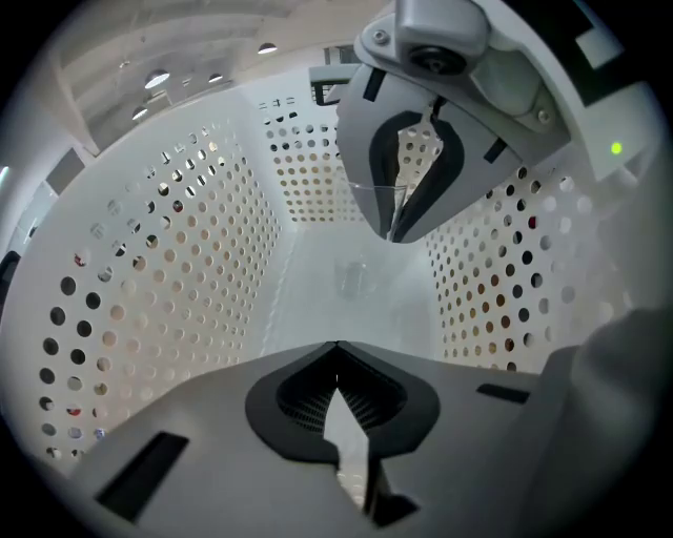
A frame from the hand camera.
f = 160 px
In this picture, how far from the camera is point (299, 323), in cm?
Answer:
Roughly 18.9 centimetres.
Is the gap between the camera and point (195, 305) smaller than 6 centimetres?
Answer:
No.
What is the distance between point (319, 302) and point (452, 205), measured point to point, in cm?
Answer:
Roughly 17.3 centimetres.
